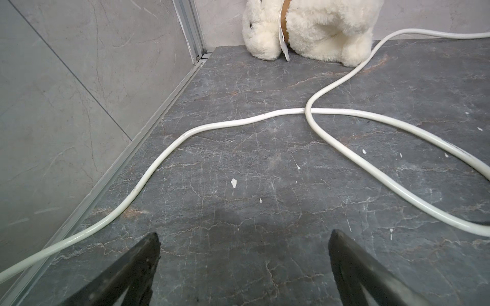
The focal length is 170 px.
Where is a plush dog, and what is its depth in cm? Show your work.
Position in the image: (313, 28)
Opposite edges: (242, 33), (372, 33)
Size in pixels = 372 − 242 = 130 px
Actual size ≈ 21.9 cm
Distance = focal length × actual size ÷ size in pixels = 170 × 21.9 ÷ 130 = 28.6 cm
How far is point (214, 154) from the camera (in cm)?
21.3
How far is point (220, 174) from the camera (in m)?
0.19
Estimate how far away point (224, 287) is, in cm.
13.1
